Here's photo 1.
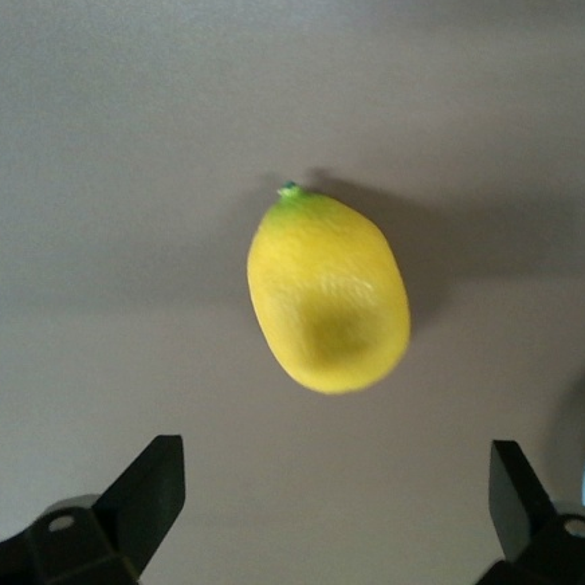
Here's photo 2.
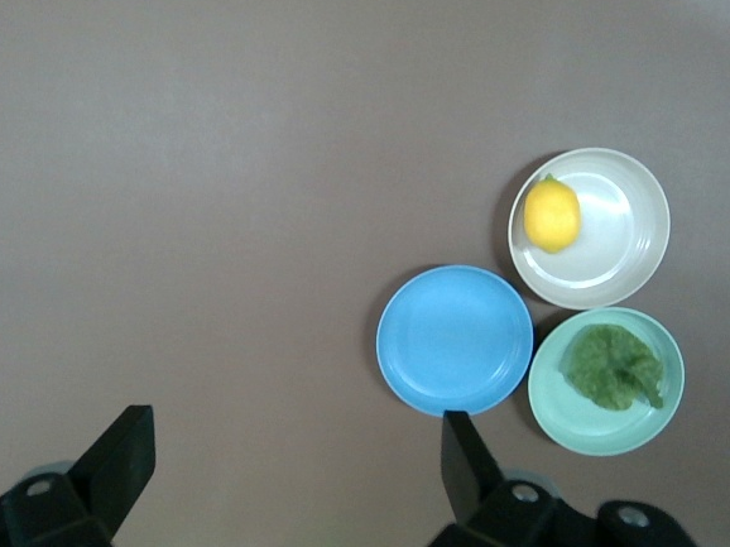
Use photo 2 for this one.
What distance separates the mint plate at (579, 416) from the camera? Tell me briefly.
Approximately 25 inches.
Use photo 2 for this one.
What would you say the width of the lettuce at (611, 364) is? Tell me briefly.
Roughly 5 inches.
